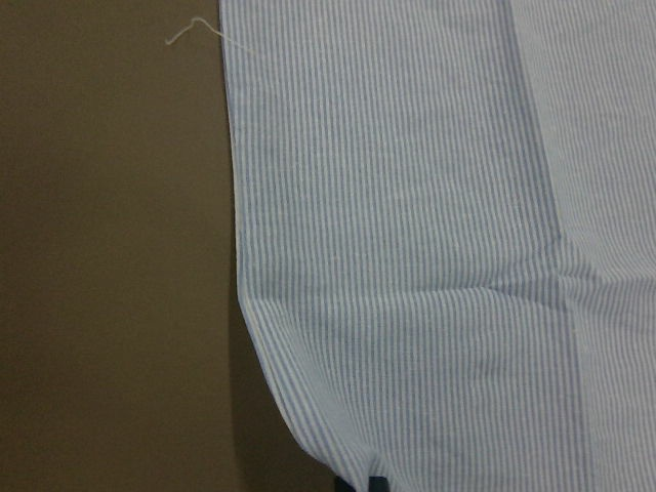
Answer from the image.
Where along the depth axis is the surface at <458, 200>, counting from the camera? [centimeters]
20.0
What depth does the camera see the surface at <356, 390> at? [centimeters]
17.9
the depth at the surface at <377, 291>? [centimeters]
18.8
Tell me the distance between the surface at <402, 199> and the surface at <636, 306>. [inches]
4.3
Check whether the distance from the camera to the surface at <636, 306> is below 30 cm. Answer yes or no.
Yes
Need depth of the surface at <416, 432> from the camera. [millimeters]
179
